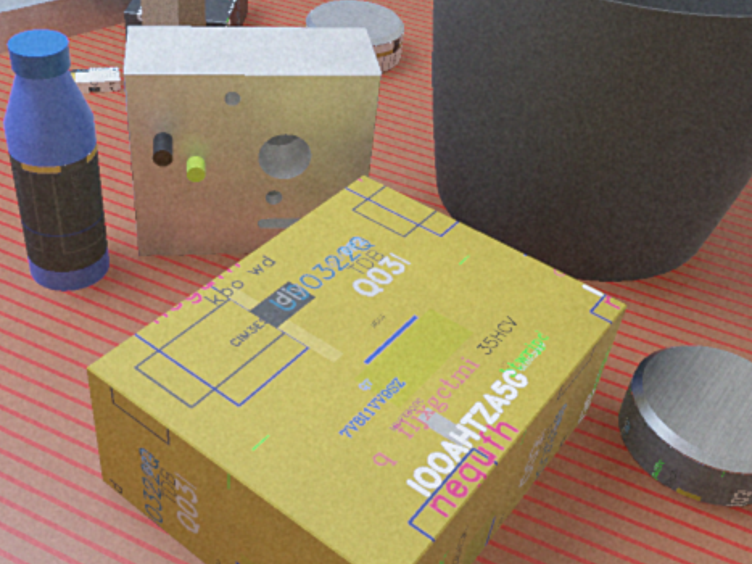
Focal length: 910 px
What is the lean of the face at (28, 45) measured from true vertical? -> 90°
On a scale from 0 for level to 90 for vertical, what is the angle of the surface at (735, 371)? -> 0°
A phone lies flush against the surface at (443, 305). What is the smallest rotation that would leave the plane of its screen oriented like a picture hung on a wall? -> 90°
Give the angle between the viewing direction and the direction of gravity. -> 49°
